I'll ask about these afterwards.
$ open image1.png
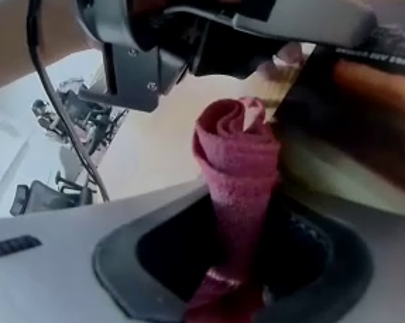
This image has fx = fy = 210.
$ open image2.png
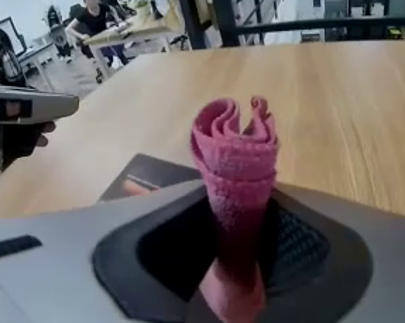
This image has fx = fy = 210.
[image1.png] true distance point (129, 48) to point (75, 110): 3309 mm
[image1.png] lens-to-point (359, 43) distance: 86 mm
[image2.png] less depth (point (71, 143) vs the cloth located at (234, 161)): the cloth located at (234, 161)
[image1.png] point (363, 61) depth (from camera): 89 mm
